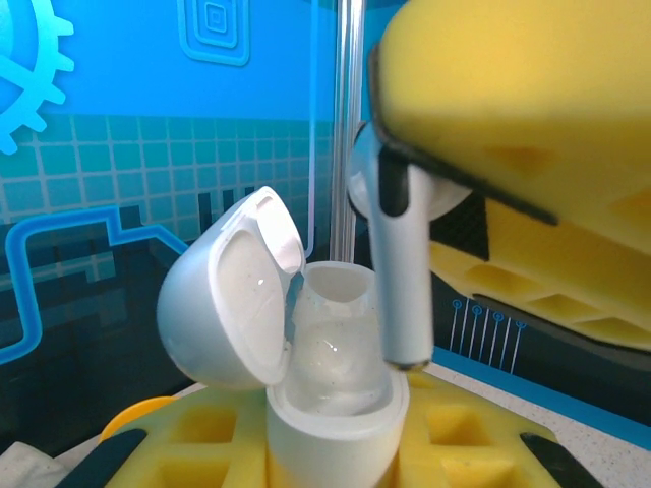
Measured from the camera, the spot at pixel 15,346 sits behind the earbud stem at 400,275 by 390mm.
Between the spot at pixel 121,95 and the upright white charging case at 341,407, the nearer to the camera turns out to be the upright white charging case at 341,407.
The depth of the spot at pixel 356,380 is 62mm.
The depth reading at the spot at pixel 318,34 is 691mm.
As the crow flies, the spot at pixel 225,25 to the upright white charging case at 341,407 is 610mm.
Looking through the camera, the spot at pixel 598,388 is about 595mm away.
